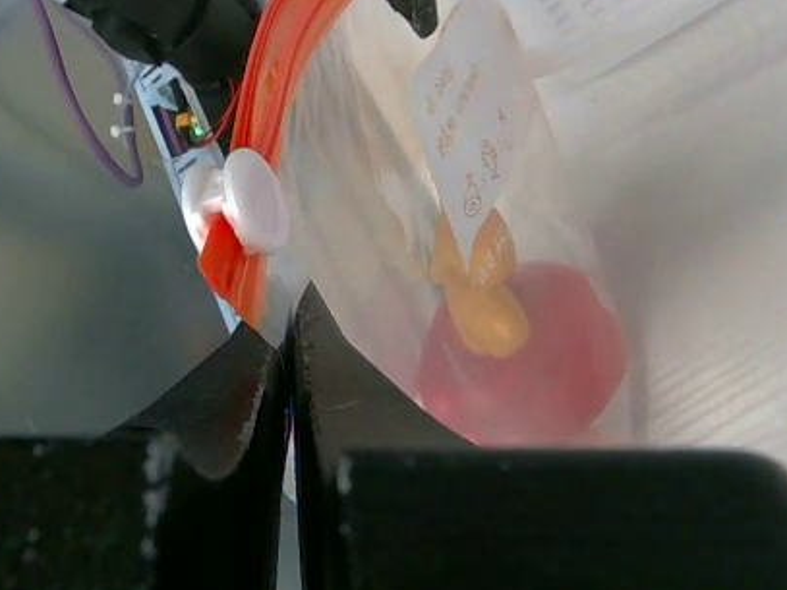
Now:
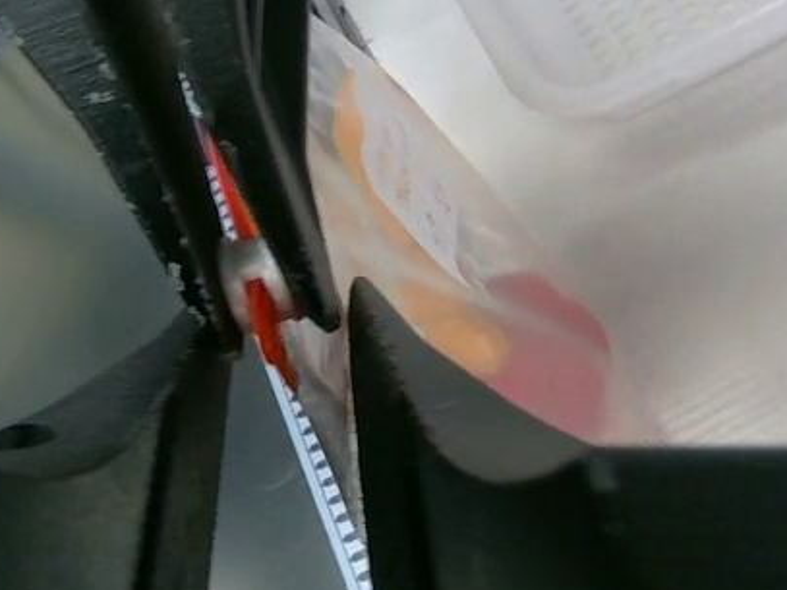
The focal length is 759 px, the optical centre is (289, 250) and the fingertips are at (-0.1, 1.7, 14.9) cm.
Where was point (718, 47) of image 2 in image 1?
out of view
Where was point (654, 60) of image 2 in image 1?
[615, 17]
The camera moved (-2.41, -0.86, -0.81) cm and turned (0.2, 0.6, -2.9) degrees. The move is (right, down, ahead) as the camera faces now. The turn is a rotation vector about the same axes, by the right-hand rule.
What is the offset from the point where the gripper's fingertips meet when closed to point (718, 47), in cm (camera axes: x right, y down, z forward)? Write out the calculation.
In image 1: out of view, so can't triangulate
Depth by eye: about 31.4 cm
Right of the camera: about 18.0 cm
Down from the camera: about -8.5 cm
From the fingertips = (right, down, depth) - fingertips = (18.0, -8.5, 31.4) - (-0.1, 1.7, 14.9) = (18.1, -10.2, 16.5) cm
Is that point where the fingertips would close? no
